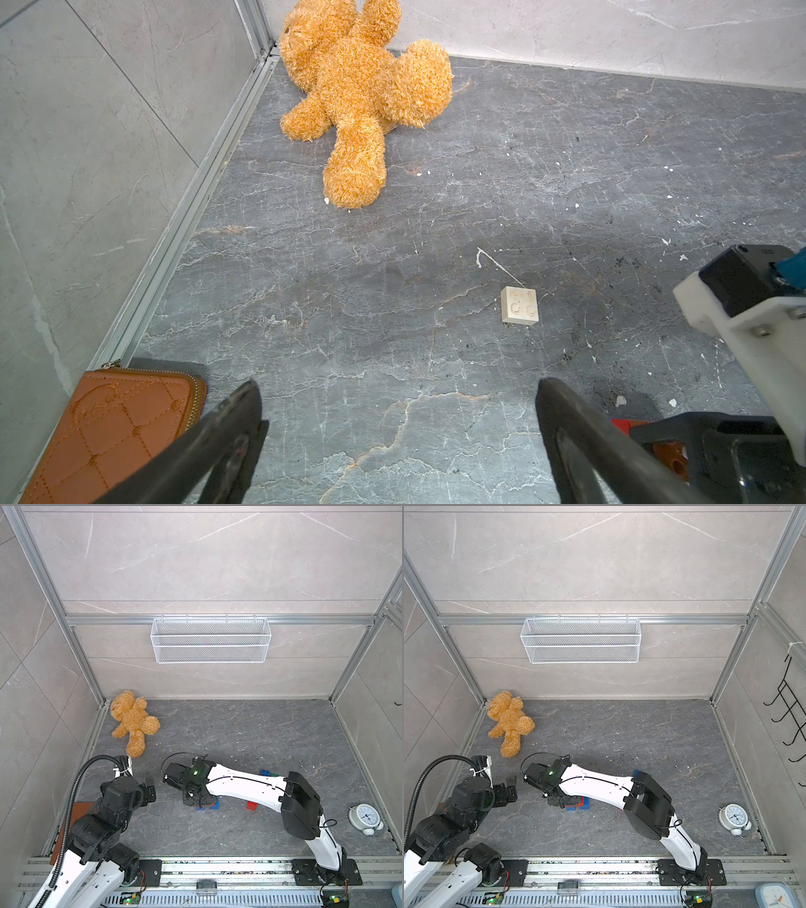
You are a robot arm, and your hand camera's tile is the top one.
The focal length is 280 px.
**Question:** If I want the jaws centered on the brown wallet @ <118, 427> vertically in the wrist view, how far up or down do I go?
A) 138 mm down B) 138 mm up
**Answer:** A

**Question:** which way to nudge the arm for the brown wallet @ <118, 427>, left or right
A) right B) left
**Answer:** B

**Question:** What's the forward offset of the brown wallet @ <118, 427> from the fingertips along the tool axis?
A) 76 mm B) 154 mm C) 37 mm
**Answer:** A

